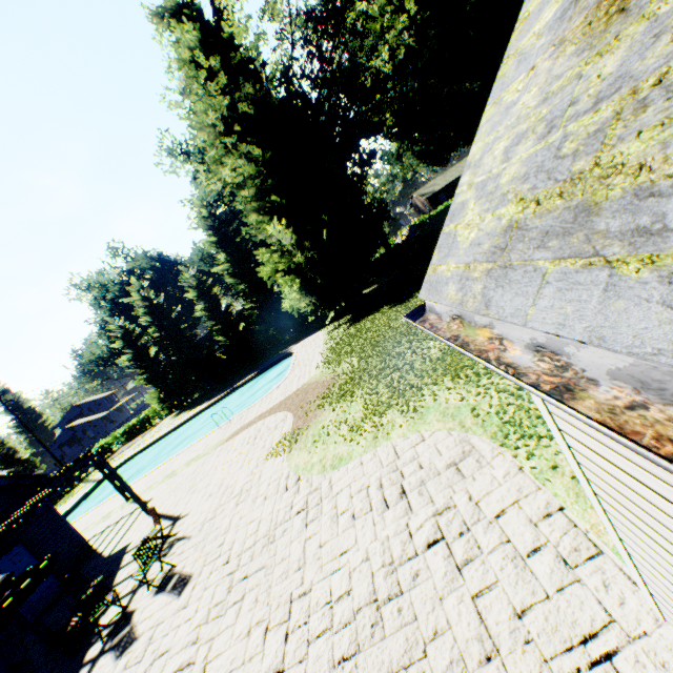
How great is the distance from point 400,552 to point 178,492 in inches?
456

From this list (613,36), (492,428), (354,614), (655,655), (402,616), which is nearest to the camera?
(613,36)

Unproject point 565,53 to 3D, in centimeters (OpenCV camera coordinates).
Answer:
(123, -152, 180)

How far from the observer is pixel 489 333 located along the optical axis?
2.00 metres

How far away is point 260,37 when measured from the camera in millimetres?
16688

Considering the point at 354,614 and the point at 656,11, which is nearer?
the point at 656,11

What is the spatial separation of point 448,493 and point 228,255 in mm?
33437

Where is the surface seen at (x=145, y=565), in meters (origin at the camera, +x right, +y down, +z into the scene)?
(-4.63, 5.55, 8.17)

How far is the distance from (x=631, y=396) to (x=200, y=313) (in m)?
37.6

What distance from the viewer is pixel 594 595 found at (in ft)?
11.0

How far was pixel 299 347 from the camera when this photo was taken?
1083 inches

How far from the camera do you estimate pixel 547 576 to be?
12.2 ft

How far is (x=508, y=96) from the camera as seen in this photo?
2381mm

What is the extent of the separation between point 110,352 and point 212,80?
1695 inches

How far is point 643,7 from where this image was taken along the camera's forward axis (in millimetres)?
1327

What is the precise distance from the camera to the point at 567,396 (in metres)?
1.25

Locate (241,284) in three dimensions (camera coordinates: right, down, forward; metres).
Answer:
(-9.69, -5.30, 34.25)

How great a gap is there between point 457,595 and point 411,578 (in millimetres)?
715

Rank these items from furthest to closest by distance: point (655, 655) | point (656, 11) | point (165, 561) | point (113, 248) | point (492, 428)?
point (113, 248) > point (165, 561) > point (492, 428) > point (655, 655) > point (656, 11)

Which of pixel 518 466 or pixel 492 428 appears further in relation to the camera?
pixel 492 428

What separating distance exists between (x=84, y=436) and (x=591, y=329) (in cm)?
9002

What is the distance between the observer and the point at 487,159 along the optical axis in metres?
2.41
